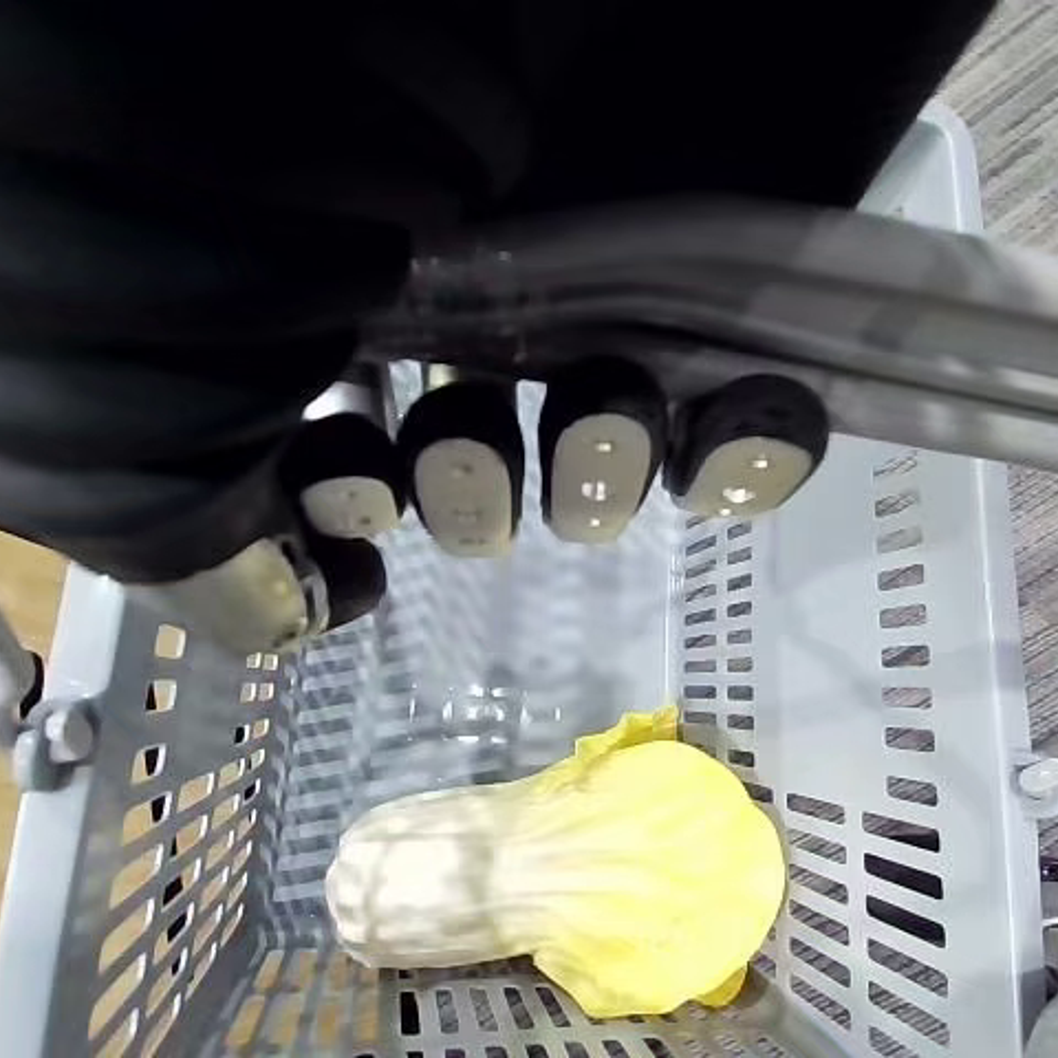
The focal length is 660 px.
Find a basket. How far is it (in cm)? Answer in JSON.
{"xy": [834, 638], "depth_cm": 24.3}
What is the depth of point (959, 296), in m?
0.07
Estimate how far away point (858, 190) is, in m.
0.07
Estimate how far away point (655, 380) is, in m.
0.09
